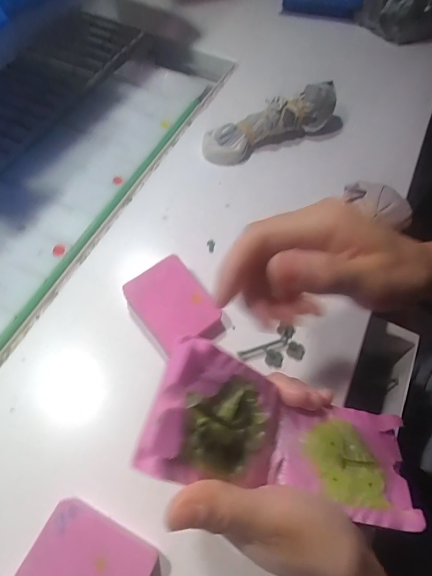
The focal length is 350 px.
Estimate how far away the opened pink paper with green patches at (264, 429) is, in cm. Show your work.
Endpoints: (144, 423), (424, 518)
True size ≈ 14.8 cm
Apparent size = √((424 − 144)² + (518 − 423)²) = 296 px
Distance from the camera = focal length × true size ÷ apparent size = 350 × 14.8 ÷ 296 = 17.5 cm
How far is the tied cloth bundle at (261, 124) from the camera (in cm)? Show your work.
Endpoints: (201, 151), (336, 98)
True size ≈ 15.7 cm
Apparent size = √((336 − 201)² + (151 − 98)²) = 145 px
Distance from the camera = focal length × true size ÷ apparent size = 350 × 15.7 ÷ 145 = 37.9 cm
